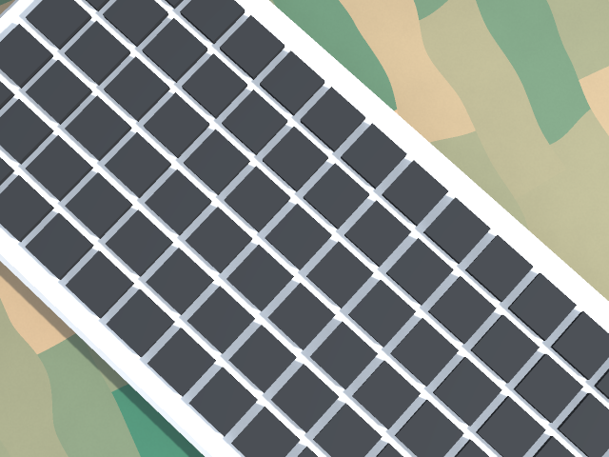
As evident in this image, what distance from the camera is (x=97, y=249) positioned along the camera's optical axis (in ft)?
1.046

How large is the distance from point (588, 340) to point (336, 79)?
0.123m

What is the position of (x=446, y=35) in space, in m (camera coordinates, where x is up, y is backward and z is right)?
(0.071, -0.345, 0.052)

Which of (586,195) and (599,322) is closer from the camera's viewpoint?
(599,322)

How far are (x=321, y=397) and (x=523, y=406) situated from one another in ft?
0.221

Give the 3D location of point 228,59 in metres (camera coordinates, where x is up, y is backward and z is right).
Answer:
(0.059, -0.329, -0.026)

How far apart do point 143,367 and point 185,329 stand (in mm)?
19

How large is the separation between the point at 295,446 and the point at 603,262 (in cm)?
12.6

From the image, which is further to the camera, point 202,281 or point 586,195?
point 586,195

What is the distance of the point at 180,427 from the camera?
0.311 metres

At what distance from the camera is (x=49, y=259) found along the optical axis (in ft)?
1.034

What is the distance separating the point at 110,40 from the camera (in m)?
0.326

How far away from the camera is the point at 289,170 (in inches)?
12.61

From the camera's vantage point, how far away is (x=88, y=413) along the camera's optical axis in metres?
0.325

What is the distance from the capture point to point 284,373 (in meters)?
0.313

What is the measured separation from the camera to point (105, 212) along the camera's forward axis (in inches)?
12.51

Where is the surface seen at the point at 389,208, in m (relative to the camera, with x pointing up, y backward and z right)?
(0.007, -0.322, 0.029)

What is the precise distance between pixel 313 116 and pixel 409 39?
5.2 cm

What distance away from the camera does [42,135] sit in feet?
1.055
